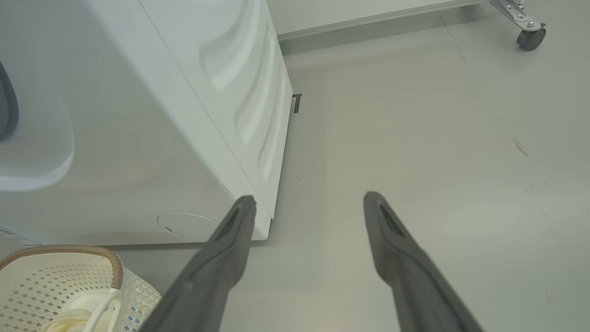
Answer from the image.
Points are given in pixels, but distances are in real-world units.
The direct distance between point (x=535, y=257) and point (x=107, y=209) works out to 65.0 cm.
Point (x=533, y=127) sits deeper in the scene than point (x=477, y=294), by 15.0 cm.
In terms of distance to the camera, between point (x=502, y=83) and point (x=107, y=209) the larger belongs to point (x=502, y=83).
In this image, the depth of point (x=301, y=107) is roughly 73.9 cm.
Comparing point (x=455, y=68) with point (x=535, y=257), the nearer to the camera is point (x=535, y=257).
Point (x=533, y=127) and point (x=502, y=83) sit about 15.0 cm from each other.
